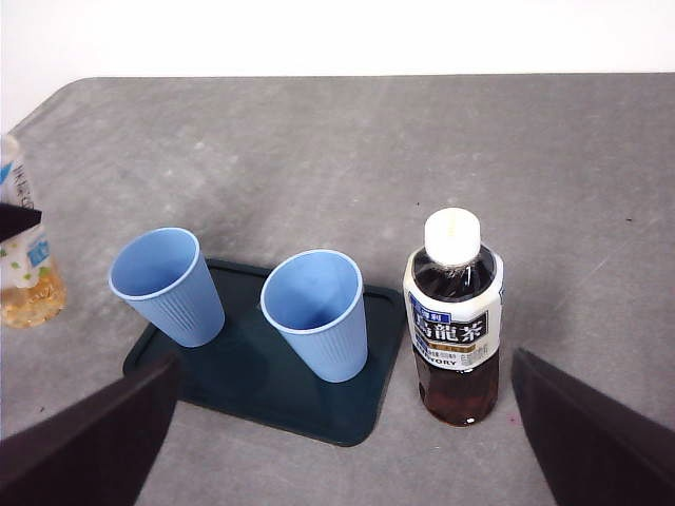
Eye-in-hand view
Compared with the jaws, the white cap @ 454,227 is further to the right in the image.
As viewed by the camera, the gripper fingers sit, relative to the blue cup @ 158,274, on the right.
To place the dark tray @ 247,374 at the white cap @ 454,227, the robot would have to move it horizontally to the right in the image.
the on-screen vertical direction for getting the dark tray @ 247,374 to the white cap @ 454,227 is up
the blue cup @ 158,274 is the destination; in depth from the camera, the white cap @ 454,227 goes farther
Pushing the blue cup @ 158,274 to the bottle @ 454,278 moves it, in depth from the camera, closer
